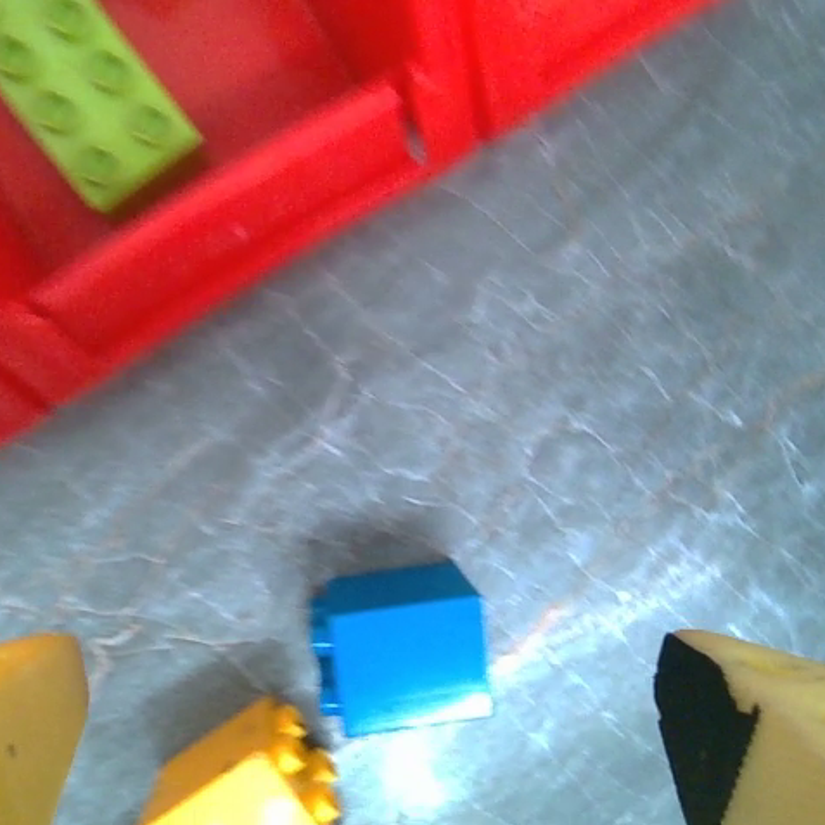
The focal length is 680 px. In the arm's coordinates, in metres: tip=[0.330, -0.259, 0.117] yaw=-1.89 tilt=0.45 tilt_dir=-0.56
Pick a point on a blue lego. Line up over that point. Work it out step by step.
Blue lego: pixel (400, 649)
Going straight down, the gripper lands at: (326, 531)
Offset right in the picture ≈ 0.016 m
Offset up in the picture ≈ -0.024 m
Picture right, in the arm's axes = (cos(yaw), sin(yaw)) = (cos(-1.89), sin(-1.89)) = (-0.314, -0.949)
Picture up, in the arm's axes = (-sin(yaw), cos(yaw)) = (0.949, -0.314)
Move = offset right · picture right + offset up · picture up = 0.016 · (-0.314, -0.949) + (-0.024) · (0.949, -0.314) = (-0.028, -0.008) m
Goal = tip + move = (0.330, -0.259) + (-0.028, -0.008) = (0.302, -0.267) m
Length of the move = √((-0.028)² + (-0.008)²) = 0.029 m
Lined up already (within 0.02 m)? 0.029 ≥ 0.02, so no
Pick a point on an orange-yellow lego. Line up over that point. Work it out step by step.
Orange-yellow lego: pixel (241, 782)
Going straight down, the gripper lands at: (326, 531)
Offset right in the picture ≈ -0.024 m
Offset up in the picture ≈ -0.056 m
Picture right, in the arm's axes = (cos(yaw), sin(yaw)) = (cos(-1.89), sin(-1.89)) = (-0.314, -0.949)
Picture up, in the arm's axes = (-sin(yaw), cos(yaw)) = (0.949, -0.314)
Move = offset right · picture right + offset up · picture up = -0.024 · (-0.314, -0.949) + (-0.056) · (0.949, -0.314) = (-0.046, 0.040) m
Goal = tip + move = (0.330, -0.259) + (-0.046, 0.040) = (0.284, -0.219) m
Length of the move = √((-0.046)² + 0.040²) = 0.061 m
Lined up already (within 0.02 m)? 0.061 ≥ 0.02, so no
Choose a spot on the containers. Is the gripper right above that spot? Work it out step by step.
Containers: pixel (223, 199)
Going straight down, the gripper lands at: (326, 531)
Offset right in the picture ≈ -0.022 m
Offset up in the picture ≈ 0.080 m
Picture right, in the arm's axes = (cos(yaw), sin(yaw)) = (cos(-1.89), sin(-1.89)) = (-0.314, -0.949)
Picture up, in the arm's axes = (-sin(yaw), cos(yaw)) = (0.949, -0.314)
Move = offset right · picture right + offset up · picture up = -0.022 · (-0.314, -0.949) + 0.080 · (0.949, -0.314) = (0.083, -0.004) m
Goal = tip + move = (0.330, -0.259) + (0.083, -0.004) = (0.413, -0.263) m
Length of the move = √(0.083² + (-0.004)²) = 0.083 m
Lined up (within 0.02 m)? 0.083 ≥ 0.02, so no
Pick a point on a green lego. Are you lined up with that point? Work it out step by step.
Green lego: pixel (68, 95)
Going straight down, the gripper lands at: (326, 531)
Offset right in the picture ≈ -0.061 m
Offset up in the picture ≈ 0.111 m
Picture right, in the arm's axes = (cos(yaw), sin(yaw)) = (cos(-1.89), sin(-1.89)) = (-0.314, -0.949)
Picture up, in the arm's axes = (-sin(yaw), cos(yaw)) = (0.949, -0.314)
Move = offset right · picture right + offset up · picture up = -0.061 · (-0.314, -0.949) + 0.111 · (0.949, -0.314) = (0.124, 0.023) m
Goal = tip + move = (0.330, -0.259) + (0.124, 0.023) = (0.454, -0.236) m
Length of the move = √(0.124² + 0.023²) = 0.126 m
Lined up (within 0.02 m)? 0.126 ≥ 0.02, so no
